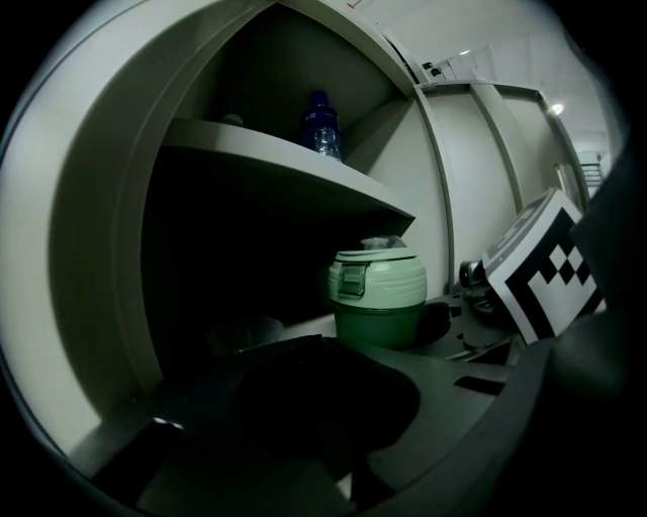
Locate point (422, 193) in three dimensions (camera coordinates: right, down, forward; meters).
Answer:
(0.140, -0.095, 0.187)

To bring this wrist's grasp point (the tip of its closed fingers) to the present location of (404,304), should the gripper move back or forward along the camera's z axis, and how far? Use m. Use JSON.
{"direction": "back", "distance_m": 0.020}

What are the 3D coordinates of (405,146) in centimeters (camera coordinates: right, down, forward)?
(13.2, -18.3, 19.7)

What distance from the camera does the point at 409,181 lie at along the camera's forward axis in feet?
0.656

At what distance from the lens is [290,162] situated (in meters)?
0.084

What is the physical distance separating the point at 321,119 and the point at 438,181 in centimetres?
18.8

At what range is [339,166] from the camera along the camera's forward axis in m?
0.108

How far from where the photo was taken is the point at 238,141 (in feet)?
0.212

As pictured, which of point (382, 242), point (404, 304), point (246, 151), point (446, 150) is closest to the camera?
point (246, 151)

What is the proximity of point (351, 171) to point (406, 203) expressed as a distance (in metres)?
0.108

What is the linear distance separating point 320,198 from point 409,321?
13.0 cm

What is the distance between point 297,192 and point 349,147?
0.886 ft

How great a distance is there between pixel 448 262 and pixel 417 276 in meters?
0.114

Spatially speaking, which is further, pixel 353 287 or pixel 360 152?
pixel 360 152

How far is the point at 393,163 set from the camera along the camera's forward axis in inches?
8.60

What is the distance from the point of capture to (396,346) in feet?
0.310

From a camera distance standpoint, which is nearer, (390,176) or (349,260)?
(349,260)

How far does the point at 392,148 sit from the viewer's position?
0.217 meters

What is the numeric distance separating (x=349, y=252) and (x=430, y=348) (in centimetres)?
8.2

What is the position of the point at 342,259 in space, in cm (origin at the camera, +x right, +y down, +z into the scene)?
(1.3, 0.0, 11.2)

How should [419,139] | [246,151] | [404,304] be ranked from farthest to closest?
[419,139]
[404,304]
[246,151]

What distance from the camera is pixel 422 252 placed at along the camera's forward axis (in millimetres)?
193

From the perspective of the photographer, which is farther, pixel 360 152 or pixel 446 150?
pixel 360 152

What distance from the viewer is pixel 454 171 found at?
0.148 m

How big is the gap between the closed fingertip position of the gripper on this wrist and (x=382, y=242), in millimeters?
76

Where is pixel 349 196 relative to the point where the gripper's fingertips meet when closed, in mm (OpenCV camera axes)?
(15, -112, 25)

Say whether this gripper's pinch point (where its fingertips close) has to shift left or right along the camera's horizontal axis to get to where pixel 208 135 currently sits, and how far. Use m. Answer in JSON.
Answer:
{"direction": "left", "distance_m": 0.068}
